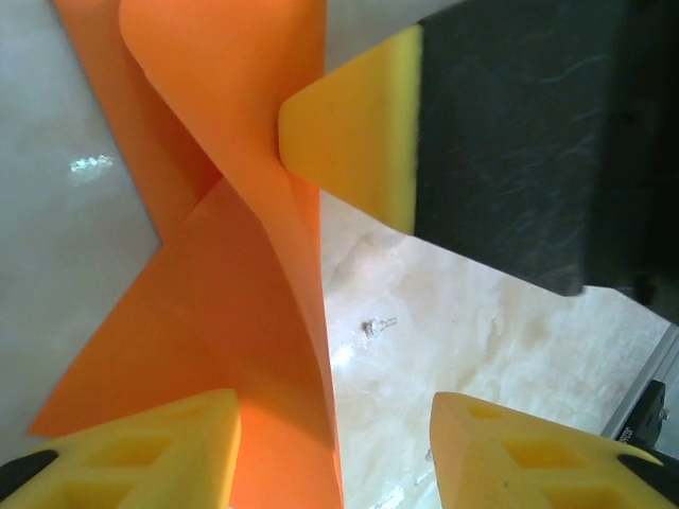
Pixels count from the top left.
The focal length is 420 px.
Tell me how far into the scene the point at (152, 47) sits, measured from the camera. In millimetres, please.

Looks like 78 mm.

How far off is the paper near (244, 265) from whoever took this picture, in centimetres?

9.8 cm or so.

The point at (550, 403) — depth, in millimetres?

I'd estimate 242 mm.

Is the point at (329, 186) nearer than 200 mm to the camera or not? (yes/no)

yes

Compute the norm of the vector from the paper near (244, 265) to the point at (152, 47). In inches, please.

Roughly 1.9 in in a straight line.

